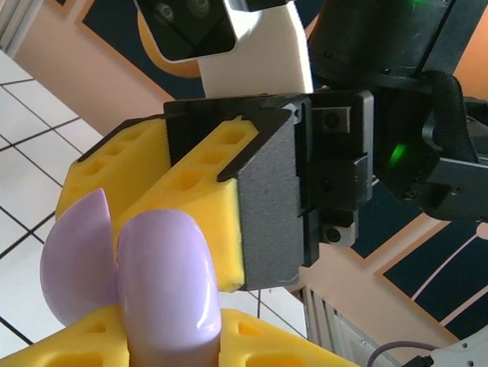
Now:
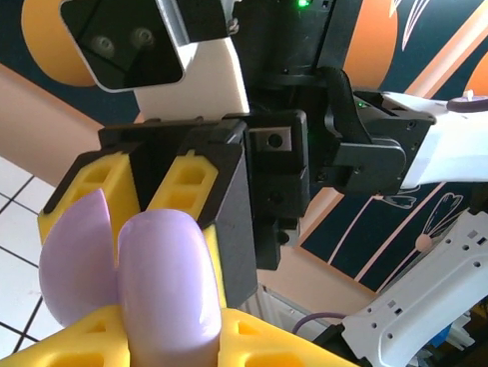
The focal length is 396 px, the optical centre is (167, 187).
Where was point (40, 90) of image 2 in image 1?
[143, 76]
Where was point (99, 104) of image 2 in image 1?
[197, 96]
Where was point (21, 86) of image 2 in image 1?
[126, 70]
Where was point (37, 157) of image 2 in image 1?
hidden
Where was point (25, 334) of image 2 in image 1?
hidden
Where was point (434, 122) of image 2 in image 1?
out of view
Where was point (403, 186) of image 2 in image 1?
out of view
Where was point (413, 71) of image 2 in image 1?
out of view
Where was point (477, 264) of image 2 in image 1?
out of view
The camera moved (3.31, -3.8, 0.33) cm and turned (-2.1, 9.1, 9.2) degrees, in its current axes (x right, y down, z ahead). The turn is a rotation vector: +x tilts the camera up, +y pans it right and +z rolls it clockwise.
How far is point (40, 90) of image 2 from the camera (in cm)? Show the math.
Match in image 1: (143, 76)
Lens distortion: small
Corrected for the turn = (143, 76) rotated by (2.1, -9.1, -9.2) degrees = (59, 68)
Shift in y = 68 - 90 = -22 px
Pixels from centre = 68 - 187 = -119 px
Depth = (focal length * move down - pixels from centre * move ahead) / shift = (396 * (-3.8) - (-119) * 0.33) / (-22) = (-1504.8 - (-39.27)) / (-22) = -1465.53 / (-22) = 66.6 cm
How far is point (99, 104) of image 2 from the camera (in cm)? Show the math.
Match in image 1: (197, 96)
Lens distortion: small
Corrected for the turn = (197, 96) rotated by (2.1, -9.1, -9.2) degrees = (118, 82)
Shift in y = 82 - 104 = -22 px
Pixels from centre = 82 - 187 = -105 px
Depth = (focal length * move down - pixels from centre * move ahead) / shift = (396 * (-3.8) - (-105) * 0.33) / (-22) = (-1504.8 - (-34.65)) / (-22) = -1470.15 / (-22) = 66.8 cm
